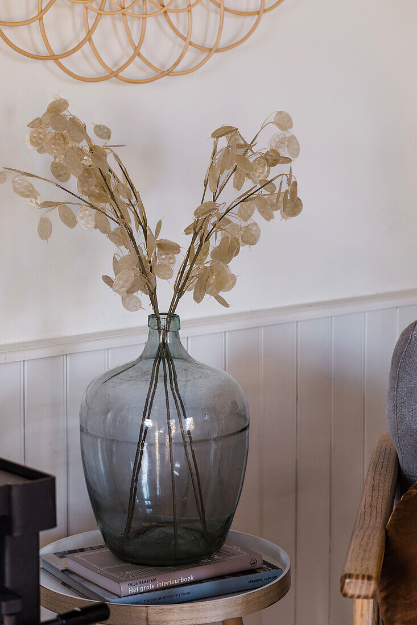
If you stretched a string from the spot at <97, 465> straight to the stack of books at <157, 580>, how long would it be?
about 0.21 metres
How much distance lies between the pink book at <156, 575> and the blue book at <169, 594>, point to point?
about 0.04 metres
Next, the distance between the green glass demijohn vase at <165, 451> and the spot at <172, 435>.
about 0.03 metres
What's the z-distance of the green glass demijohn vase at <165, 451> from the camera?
about 1.74 metres
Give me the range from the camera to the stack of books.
about 1.72 metres
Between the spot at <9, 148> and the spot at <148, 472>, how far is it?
about 0.63 metres
